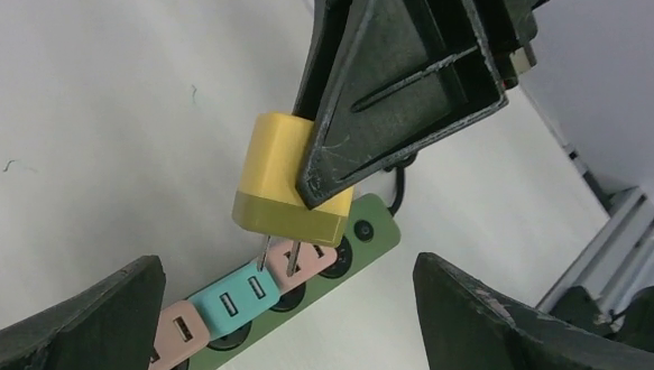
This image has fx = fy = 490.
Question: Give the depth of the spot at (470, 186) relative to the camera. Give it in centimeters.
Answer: 47.5 centimeters.

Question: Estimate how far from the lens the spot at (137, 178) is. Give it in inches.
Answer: 12.6 inches.

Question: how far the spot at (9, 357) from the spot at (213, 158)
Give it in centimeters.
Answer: 28.8 centimeters.

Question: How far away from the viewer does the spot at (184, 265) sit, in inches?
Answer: 12.4 inches.

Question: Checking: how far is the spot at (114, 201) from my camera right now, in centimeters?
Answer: 30.7 centimeters.

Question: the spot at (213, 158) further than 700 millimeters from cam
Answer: Nope.

